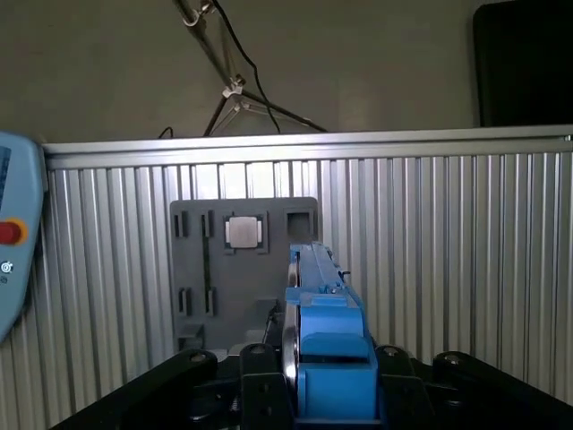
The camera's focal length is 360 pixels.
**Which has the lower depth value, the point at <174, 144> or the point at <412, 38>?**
Closer: the point at <174, 144>

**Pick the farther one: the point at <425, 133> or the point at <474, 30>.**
The point at <474, 30>.

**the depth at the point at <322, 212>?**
It's 0.503 m away.

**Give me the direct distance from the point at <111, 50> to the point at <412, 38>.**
Roughly 1.115 m.

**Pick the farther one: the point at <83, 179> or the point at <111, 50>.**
The point at <111, 50>, I'd say.

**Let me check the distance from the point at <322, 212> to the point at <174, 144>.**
Roughly 0.229 m in a straight line.

